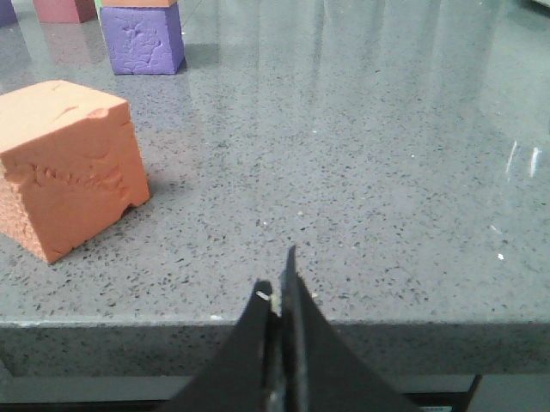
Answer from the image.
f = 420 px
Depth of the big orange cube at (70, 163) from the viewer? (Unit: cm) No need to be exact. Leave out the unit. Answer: 19
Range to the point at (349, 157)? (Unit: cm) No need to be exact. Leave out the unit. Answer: 27
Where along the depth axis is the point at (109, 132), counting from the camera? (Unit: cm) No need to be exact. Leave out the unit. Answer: 20
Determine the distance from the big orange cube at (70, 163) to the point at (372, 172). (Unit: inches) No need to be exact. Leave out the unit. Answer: 7
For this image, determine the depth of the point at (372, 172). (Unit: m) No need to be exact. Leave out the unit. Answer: 0.26
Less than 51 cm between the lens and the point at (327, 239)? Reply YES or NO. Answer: YES
